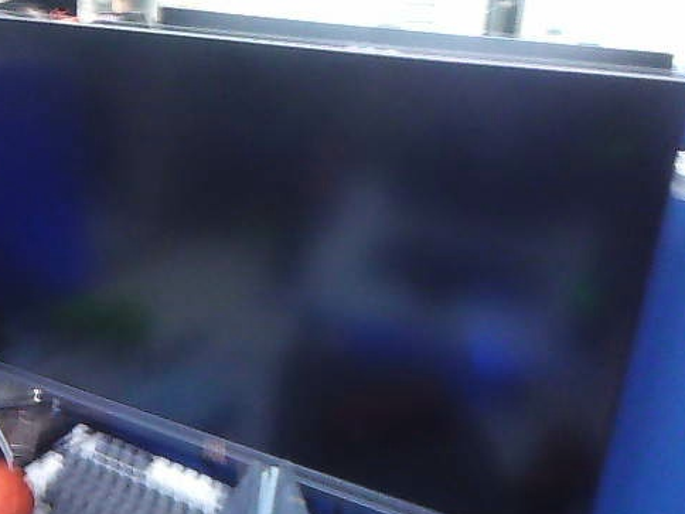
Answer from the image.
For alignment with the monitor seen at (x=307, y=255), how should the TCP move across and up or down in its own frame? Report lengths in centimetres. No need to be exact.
left 1, then down 19
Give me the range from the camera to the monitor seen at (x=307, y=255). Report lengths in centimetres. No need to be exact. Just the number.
48
